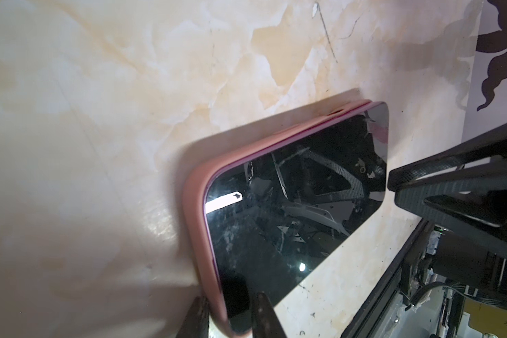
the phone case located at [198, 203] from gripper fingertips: 48 mm
